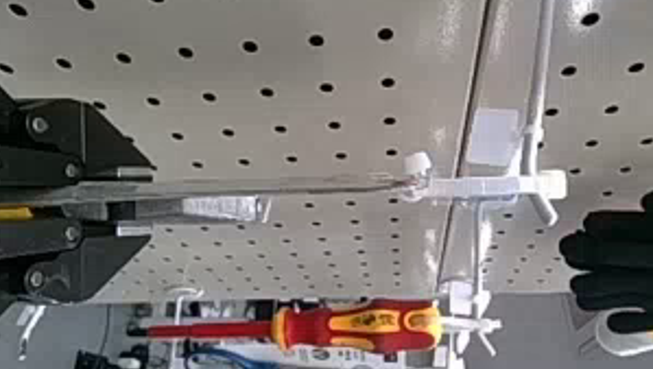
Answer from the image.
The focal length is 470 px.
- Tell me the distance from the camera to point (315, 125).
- 9.9 inches
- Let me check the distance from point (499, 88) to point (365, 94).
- 2.5 inches
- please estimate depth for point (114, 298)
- 20.6 inches
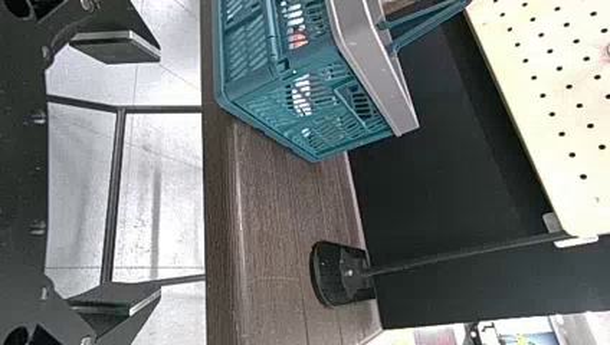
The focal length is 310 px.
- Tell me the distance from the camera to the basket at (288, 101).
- 12.5 inches
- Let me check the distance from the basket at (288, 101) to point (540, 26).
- 15.5 inches
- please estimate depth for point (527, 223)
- 16.3 inches
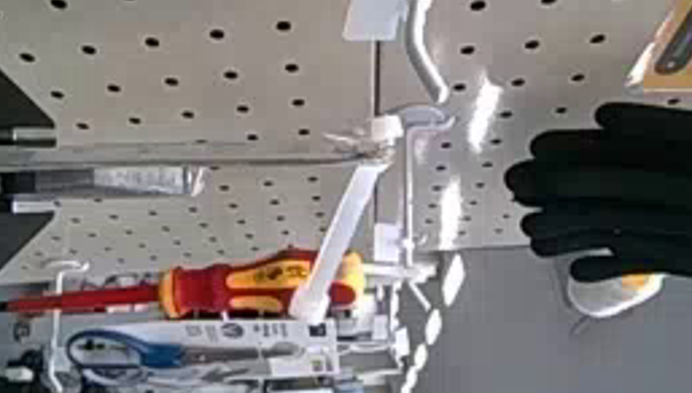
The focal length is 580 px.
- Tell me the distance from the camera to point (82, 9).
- 8.8 inches
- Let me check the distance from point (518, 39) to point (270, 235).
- 9.8 inches
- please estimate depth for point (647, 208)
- 11.6 inches
